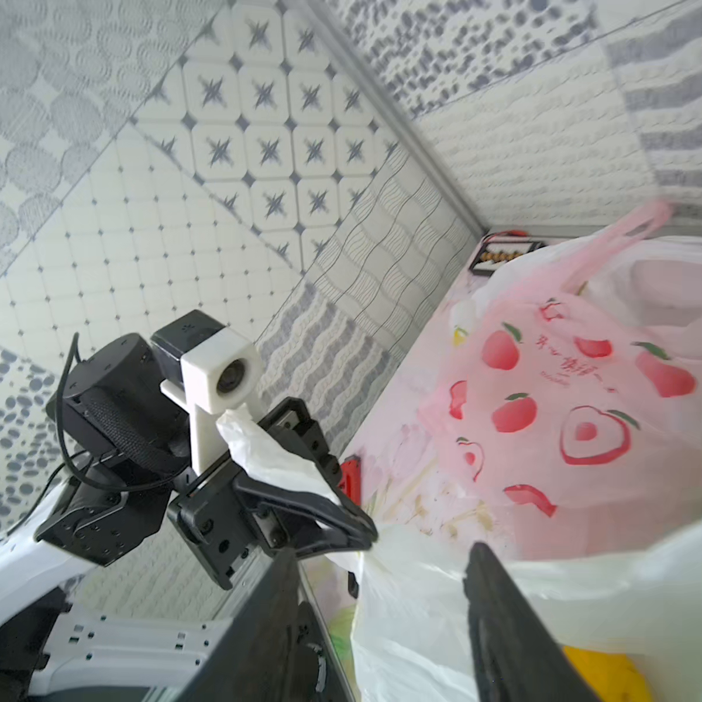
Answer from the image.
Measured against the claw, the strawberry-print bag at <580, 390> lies right.
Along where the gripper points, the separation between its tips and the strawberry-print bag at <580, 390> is two hundred eighty-eight millimetres.
